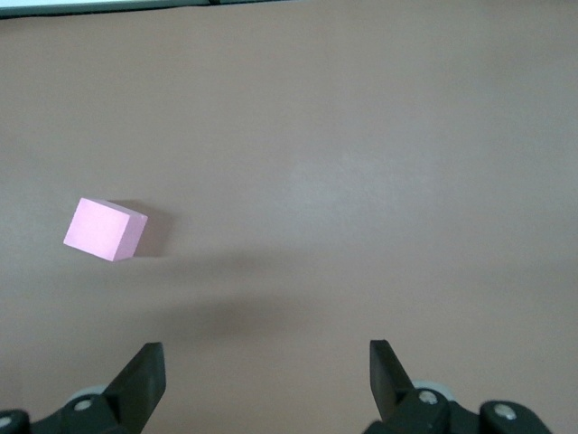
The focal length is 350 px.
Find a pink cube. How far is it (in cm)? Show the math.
Position in the image: (105, 230)
Edges: (72, 217), (139, 242)
Size in the image = √((139 − 72)² + (242 − 217)²) = 72 px
True size ≈ 8.4 cm
Depth = focal length × true size / size in the image = 350 × 8.4 / 72 = 40.8 cm
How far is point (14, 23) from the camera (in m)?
0.47
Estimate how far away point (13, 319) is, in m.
0.47
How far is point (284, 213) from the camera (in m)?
0.48
